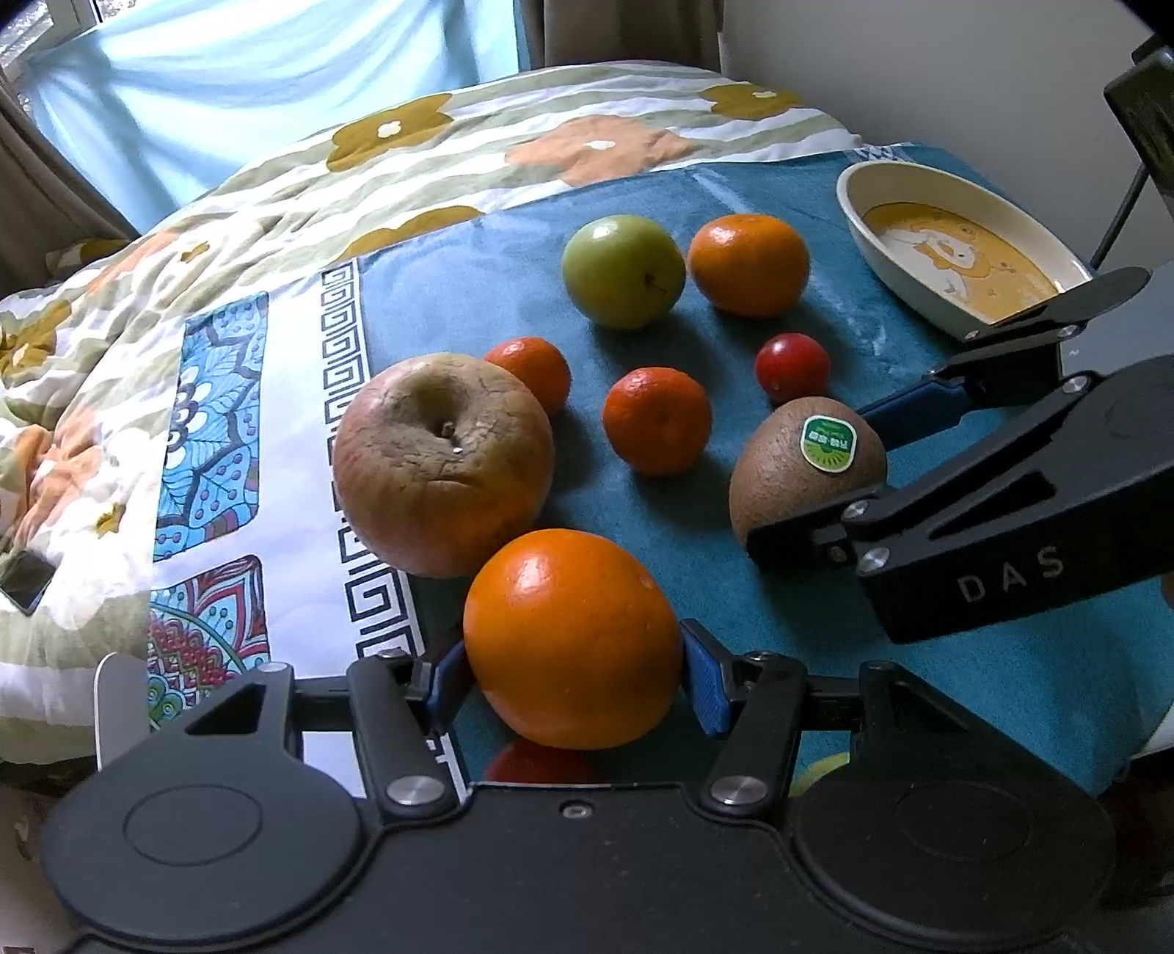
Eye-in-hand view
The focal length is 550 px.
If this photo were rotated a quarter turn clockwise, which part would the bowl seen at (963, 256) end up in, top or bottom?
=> Bottom
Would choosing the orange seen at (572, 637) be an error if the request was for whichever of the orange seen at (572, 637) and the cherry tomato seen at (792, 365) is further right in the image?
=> Yes
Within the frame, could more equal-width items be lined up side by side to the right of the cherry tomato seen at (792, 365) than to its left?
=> No
